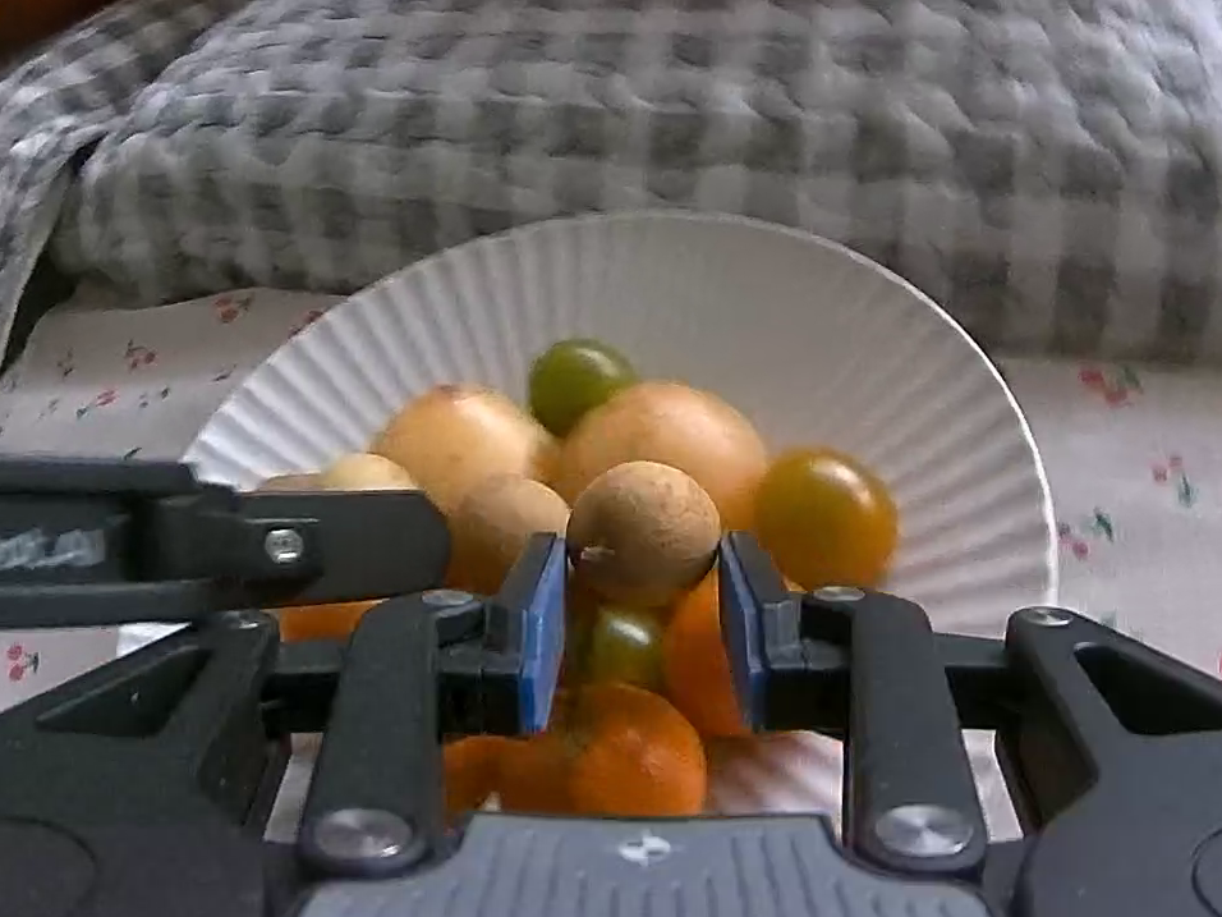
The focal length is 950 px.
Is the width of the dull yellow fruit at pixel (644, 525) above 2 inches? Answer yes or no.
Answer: no
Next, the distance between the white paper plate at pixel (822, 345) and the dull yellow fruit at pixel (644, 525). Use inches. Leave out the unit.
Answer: 4.3
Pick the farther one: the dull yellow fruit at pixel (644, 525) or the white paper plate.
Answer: white paper plate
